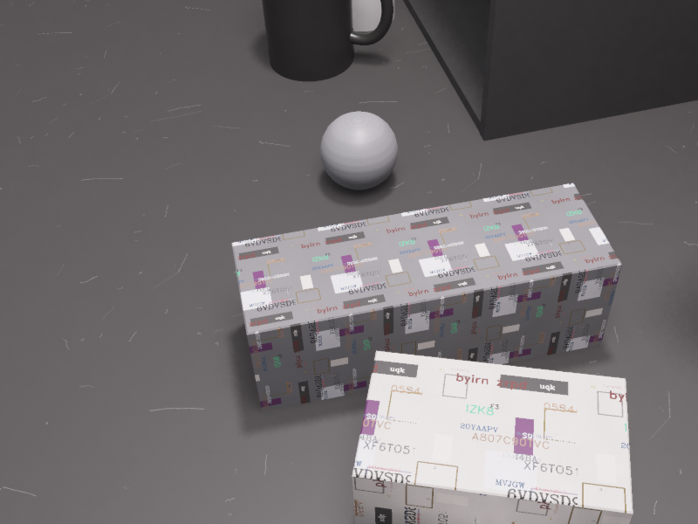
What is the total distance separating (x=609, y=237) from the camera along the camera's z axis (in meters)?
0.61

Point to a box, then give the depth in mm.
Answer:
(490, 445), 422 mm

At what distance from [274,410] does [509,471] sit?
160 millimetres

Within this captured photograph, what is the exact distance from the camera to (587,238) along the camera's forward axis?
502 millimetres

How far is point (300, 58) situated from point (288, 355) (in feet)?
1.10

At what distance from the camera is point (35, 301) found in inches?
23.06

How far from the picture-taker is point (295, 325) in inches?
18.39

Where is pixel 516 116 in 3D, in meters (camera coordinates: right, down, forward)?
(0.129, -0.112, 0.675)

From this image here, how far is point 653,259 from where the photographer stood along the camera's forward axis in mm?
589

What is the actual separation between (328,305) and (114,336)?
0.544 ft

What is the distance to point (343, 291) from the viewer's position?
1.582ft

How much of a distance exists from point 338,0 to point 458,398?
1.289 ft

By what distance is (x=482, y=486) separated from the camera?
16.01 inches

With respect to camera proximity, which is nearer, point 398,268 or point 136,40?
point 398,268

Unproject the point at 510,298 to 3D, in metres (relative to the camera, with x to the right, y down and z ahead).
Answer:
(0.091, 0.020, 0.489)

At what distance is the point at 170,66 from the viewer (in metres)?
0.78

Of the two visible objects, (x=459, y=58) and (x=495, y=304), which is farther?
(x=459, y=58)

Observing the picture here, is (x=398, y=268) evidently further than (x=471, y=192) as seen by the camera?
No
